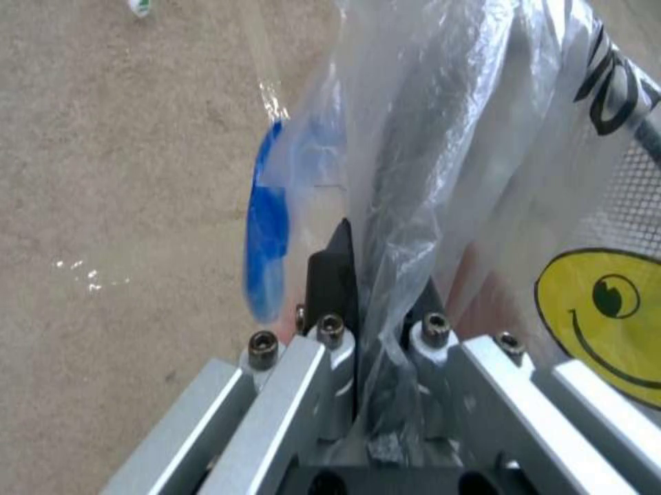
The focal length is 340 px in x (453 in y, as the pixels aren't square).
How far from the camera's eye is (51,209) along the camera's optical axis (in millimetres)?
425

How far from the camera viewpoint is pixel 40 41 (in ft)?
1.601

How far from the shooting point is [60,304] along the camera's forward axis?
1.300 ft

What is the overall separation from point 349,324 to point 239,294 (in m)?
0.398

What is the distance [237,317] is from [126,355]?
13.6 cm

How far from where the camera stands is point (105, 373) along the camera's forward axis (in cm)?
39.0

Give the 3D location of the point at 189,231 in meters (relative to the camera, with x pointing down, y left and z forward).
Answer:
(-0.015, 0.203, 0.478)

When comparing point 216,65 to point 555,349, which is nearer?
point 555,349

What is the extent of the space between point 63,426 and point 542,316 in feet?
1.522

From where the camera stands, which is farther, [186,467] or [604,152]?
[604,152]

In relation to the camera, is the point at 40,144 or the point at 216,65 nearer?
the point at 40,144

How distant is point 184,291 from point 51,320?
5.72 inches

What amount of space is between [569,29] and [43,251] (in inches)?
20.84

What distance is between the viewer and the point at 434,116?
0.357ft

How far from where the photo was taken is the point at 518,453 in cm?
6.6

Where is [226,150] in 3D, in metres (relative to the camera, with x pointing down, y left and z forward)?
(-0.115, 0.167, 0.539)

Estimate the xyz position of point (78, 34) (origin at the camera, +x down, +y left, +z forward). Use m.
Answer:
(-0.244, 0.390, 0.513)

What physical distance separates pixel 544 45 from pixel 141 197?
49.1 cm

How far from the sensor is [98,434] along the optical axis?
0.371 m

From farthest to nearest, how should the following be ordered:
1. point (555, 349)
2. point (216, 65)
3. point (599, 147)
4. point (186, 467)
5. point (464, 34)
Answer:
point (216, 65)
point (555, 349)
point (599, 147)
point (464, 34)
point (186, 467)

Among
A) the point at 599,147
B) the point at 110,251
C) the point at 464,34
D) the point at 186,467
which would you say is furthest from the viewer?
the point at 110,251

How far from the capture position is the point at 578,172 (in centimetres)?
16.0

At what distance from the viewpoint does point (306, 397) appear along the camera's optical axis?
74 mm
